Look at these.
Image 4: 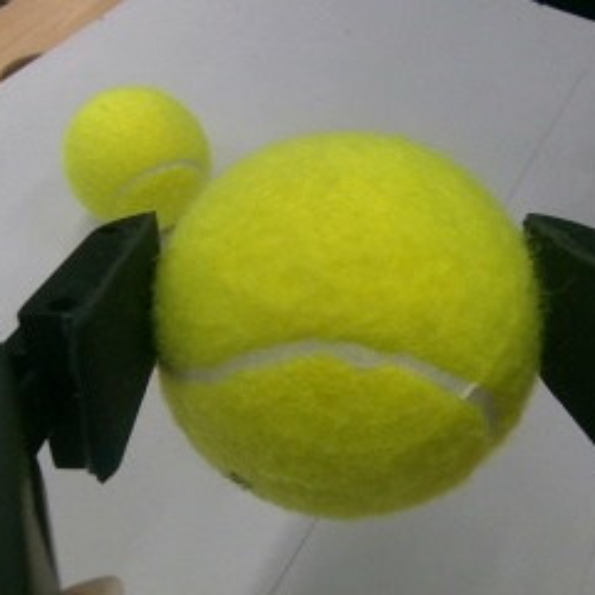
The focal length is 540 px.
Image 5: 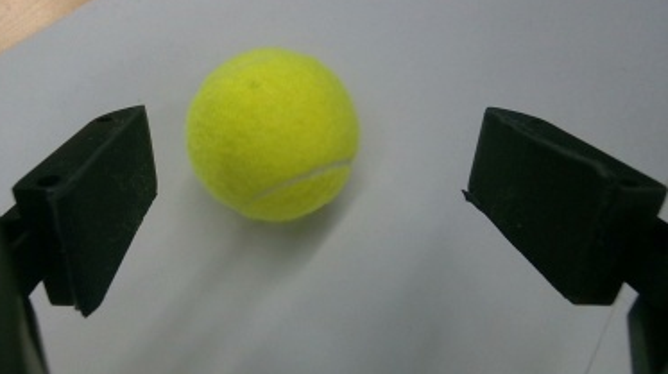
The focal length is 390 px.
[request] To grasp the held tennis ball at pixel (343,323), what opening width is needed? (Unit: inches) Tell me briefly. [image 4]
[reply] I'd estimate 2.7 inches.
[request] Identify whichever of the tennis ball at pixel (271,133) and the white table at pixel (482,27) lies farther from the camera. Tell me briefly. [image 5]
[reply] The white table lies farther out.
